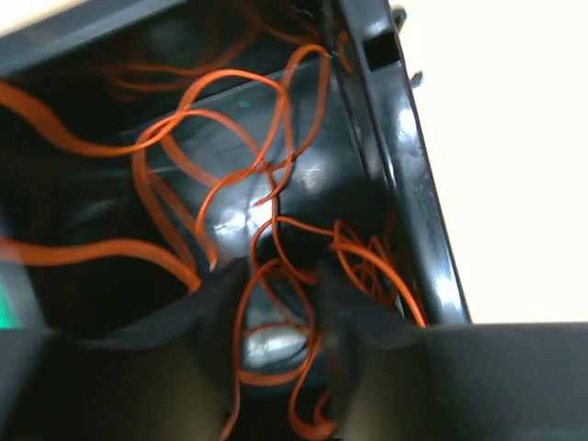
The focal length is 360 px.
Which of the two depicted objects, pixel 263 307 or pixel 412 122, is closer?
pixel 412 122

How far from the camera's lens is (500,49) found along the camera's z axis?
0.465ft

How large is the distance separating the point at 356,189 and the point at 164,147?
0.291 feet

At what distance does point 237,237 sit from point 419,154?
0.100 m

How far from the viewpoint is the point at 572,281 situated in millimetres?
154

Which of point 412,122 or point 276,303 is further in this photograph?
point 276,303

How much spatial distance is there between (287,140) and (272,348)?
3.88 inches

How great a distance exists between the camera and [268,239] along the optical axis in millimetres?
165

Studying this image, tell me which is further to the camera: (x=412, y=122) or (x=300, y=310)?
(x=300, y=310)

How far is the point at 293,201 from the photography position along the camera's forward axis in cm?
16.0

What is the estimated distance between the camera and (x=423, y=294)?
0.094 metres

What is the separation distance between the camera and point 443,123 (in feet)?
0.491

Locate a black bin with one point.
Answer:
(404,184)

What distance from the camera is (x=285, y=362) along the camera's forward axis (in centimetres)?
17.4

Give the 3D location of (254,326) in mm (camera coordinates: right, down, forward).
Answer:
(-20, 49, 173)

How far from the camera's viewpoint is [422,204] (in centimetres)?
9.0

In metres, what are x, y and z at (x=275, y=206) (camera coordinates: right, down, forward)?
(-0.010, -0.009, 0.160)
